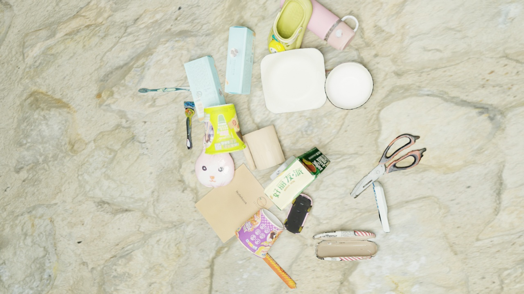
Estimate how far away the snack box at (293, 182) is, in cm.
90.9
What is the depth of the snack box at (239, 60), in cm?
100.6
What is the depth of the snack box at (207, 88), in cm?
105.5
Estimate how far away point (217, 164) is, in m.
1.047
